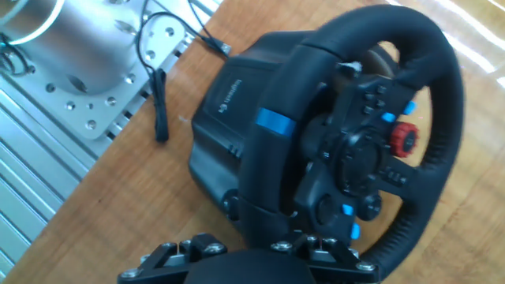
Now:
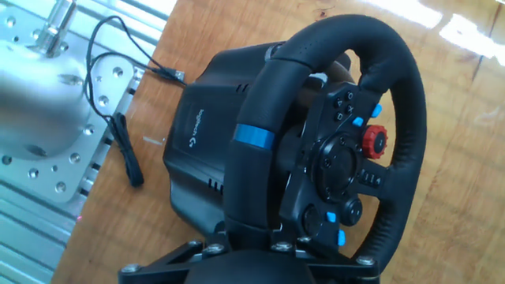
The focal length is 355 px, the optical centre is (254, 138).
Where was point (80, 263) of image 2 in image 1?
[91, 201]
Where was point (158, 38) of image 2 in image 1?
[215, 10]
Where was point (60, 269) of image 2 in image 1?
[70, 201]
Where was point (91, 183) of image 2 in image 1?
[120, 129]
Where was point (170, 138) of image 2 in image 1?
[203, 102]
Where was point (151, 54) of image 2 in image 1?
[205, 23]
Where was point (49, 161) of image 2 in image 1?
[87, 98]
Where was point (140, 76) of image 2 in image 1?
[188, 42]
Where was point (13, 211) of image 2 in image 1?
[43, 137]
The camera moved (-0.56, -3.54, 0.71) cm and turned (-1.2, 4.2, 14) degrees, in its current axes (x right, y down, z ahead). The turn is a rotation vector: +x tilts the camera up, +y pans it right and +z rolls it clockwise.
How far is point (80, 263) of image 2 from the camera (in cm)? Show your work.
Match in image 1: (91, 201)
Lens distortion: small
Without the rotation = (91, 201) rotated by (1.2, -4.2, -14) degrees = (80, 237)
Shift in y = 237 - 263 = -26 px
Pixels from centre = 237 - 138 = 99 px
Depth = (focal length * move down - pixels from centre * move ahead) / shift = (355 * (-3.54) - 99 * 0.71) / (-26) = (-1256.7 - 70.29) / (-26) = -1326.99 / (-26) = 51.0 cm
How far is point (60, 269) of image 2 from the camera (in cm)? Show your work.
Match in image 1: (70, 201)
Lens distortion: small
Without the rotation = (70, 201) rotated by (1.2, -4.2, -14) degrees = (58, 243)
Shift in y = 243 - 269 = -26 px
Pixels from centre = 243 - 138 = 105 px
Depth = (focal length * move down - pixels from centre * move ahead) / shift = (355 * (-3.54) - 105 * 0.71) / (-26) = (-1256.7 - 74.55) / (-26) = -1331.25 / (-26) = 51.2 cm
